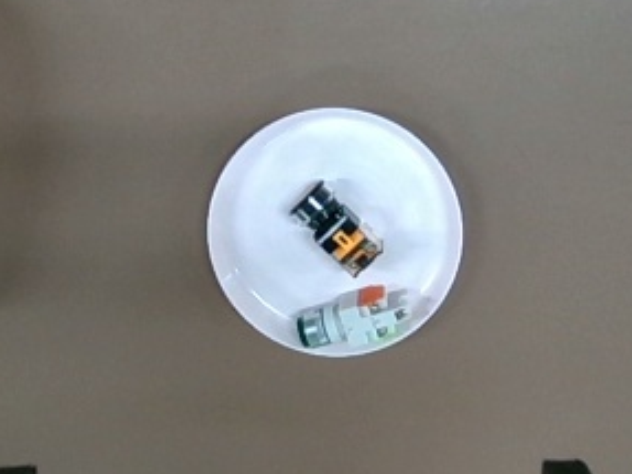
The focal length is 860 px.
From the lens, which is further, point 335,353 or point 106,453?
point 106,453

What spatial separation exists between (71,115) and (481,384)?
0.370 m

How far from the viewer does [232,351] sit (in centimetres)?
67.1

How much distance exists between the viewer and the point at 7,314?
2.233 feet

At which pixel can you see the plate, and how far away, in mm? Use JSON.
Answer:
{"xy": [265, 232], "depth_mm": 638}

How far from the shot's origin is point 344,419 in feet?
2.217

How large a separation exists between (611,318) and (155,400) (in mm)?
357

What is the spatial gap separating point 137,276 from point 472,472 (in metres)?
0.301

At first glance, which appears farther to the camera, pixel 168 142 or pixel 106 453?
pixel 106 453

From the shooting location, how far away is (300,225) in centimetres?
63.5

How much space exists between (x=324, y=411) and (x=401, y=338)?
0.306 feet

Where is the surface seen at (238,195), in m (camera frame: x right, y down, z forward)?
(-0.056, -0.032, 0.630)

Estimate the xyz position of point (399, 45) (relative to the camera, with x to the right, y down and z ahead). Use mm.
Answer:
(60, -137, 600)

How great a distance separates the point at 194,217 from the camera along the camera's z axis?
647mm

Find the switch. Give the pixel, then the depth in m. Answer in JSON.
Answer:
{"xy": [342, 225], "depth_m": 0.602}

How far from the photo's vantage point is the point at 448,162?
0.617 metres

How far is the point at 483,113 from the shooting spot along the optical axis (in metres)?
0.606

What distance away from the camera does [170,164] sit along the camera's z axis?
0.639 meters
